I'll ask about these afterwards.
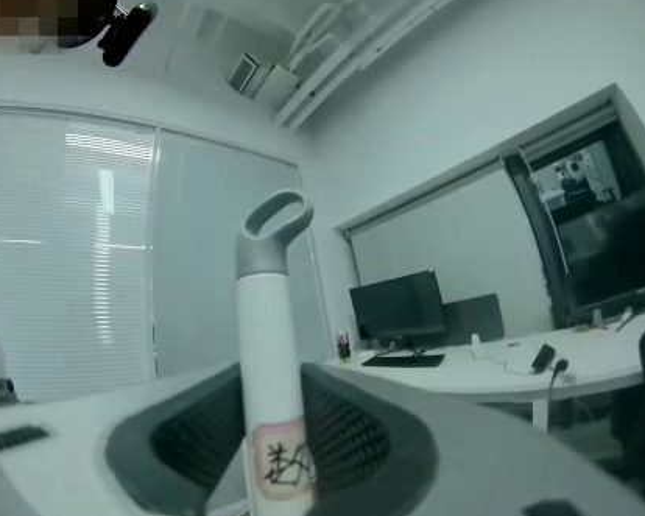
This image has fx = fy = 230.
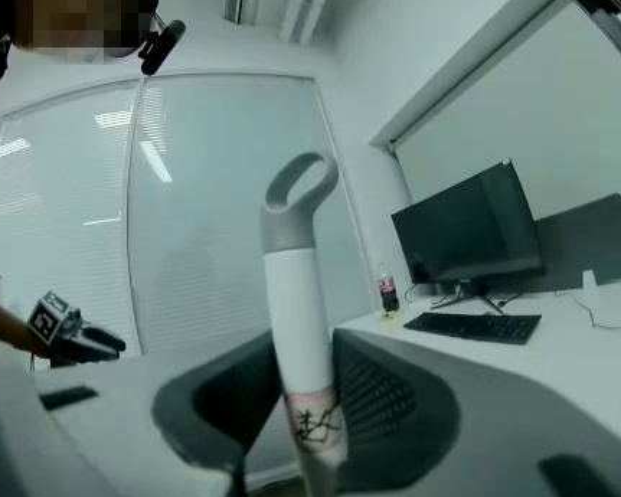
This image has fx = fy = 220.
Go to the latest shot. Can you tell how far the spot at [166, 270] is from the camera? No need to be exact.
~0.9 metres

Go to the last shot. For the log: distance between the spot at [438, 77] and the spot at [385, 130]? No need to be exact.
~0.5 metres

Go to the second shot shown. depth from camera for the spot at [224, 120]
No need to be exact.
~1.0 metres

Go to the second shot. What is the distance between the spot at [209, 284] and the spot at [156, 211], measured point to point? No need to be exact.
~0.4 metres

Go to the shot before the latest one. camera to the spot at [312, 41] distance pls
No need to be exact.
~1.4 metres

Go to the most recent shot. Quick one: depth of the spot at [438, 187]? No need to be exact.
~1.0 metres

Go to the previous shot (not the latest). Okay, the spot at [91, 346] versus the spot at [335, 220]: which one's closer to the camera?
the spot at [91, 346]

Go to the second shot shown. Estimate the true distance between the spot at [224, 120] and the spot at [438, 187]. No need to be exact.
~1.2 metres

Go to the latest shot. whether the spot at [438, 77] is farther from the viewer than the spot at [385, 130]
nope

